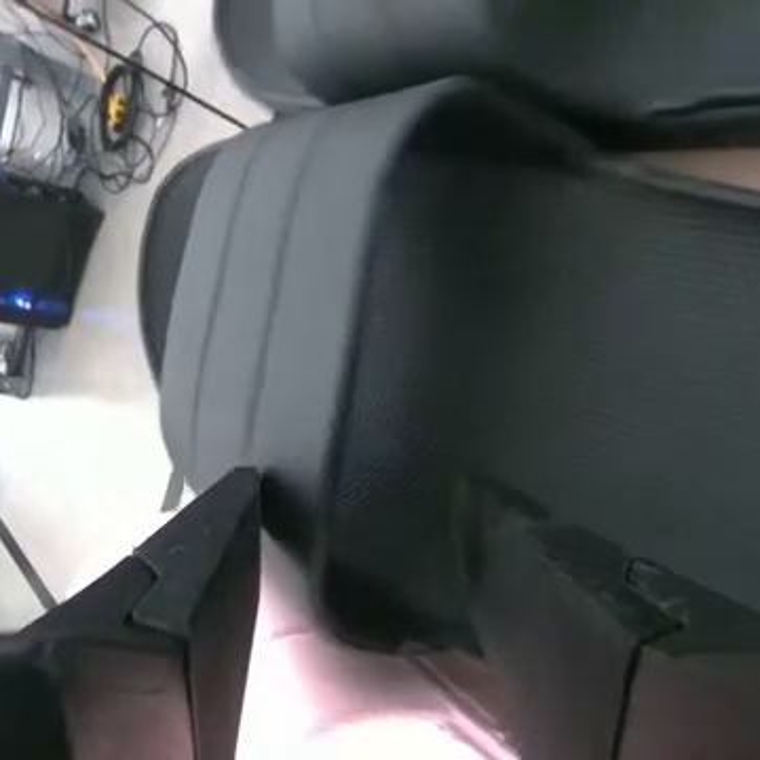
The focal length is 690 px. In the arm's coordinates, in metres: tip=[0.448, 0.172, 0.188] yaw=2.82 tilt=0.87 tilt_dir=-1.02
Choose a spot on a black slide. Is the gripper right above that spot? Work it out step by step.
Black slide: at (562, 324)
Spot straight below the gripper: (370, 505)
Error right in the picture ≈ 0.017 m
Error up in the picture ≈ 0.035 m
Picture right, in the arm's axes = (cos(yaw), sin(yaw)) = (cos(2.82), sin(2.82)) = (-0.949, 0.316)
Picture up, in the arm's axes = (-sin(yaw), cos(yaw)) = (-0.316, -0.949)
Move = error right · picture right + error up · picture up = 0.017 · (-0.949, 0.316) + 0.035 · (-0.316, -0.949) = (-0.027, -0.028) m
New position = tip + move = (0.448, 0.172) + (-0.027, -0.028) = (0.421, 0.144) m
Distance to move = √((-0.027)² + (-0.028)²) = 0.039 m
Lined up (within 0.02 m)? 0.039 ≥ 0.02, so no
